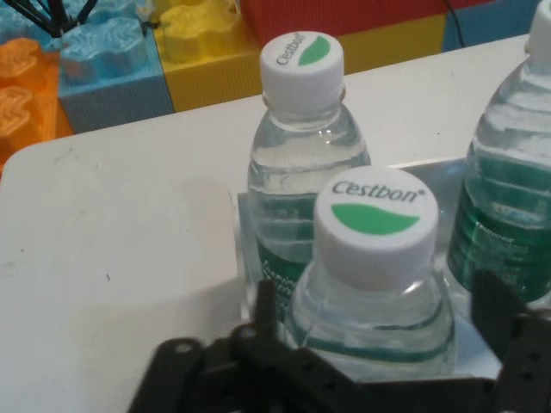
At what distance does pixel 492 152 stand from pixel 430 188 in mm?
85

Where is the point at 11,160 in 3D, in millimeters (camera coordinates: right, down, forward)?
(-239, -41, 476)

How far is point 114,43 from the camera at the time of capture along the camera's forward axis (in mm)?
744

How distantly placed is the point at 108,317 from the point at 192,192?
0.409 ft

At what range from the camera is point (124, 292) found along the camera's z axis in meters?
0.357

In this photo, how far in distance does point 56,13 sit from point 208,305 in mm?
625

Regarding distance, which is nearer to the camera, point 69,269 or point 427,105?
point 69,269

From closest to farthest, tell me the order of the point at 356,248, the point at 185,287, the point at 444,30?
1. the point at 356,248
2. the point at 185,287
3. the point at 444,30

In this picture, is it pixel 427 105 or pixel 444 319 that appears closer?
pixel 444 319

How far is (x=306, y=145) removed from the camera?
0.212 metres

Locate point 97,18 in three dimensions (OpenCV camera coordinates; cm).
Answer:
(-27.5, -28.9, 81.0)

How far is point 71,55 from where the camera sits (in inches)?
28.86

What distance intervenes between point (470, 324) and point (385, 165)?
0.159 metres

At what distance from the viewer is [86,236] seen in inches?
15.69

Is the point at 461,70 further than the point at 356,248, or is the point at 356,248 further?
the point at 461,70

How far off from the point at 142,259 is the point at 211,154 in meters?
0.124

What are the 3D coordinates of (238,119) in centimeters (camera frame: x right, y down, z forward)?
(-3.6, -8.3, 49.6)

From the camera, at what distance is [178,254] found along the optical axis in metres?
0.378

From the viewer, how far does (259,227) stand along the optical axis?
24.4 cm

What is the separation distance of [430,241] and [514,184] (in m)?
0.131

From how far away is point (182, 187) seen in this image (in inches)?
16.96

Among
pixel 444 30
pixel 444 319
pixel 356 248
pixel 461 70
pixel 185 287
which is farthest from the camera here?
pixel 444 30

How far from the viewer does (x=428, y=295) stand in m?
0.149
